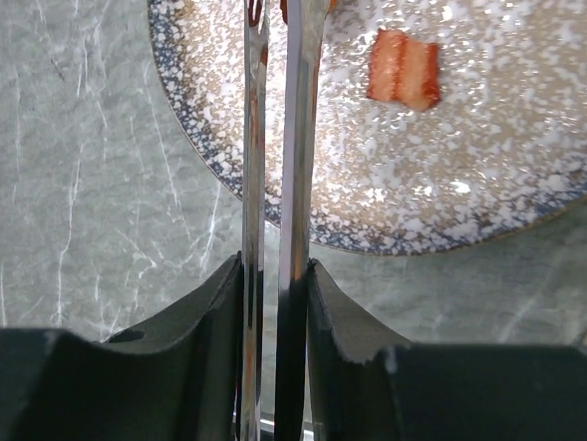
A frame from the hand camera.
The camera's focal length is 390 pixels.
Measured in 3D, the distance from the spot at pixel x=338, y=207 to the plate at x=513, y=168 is 92 mm.
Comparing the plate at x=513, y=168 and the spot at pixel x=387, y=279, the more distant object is the spot at pixel x=387, y=279.
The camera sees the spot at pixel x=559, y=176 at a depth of 179 mm.
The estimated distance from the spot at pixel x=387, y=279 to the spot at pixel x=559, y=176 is 107 mm.
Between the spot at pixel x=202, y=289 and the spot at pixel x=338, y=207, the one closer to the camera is the spot at pixel x=202, y=289.
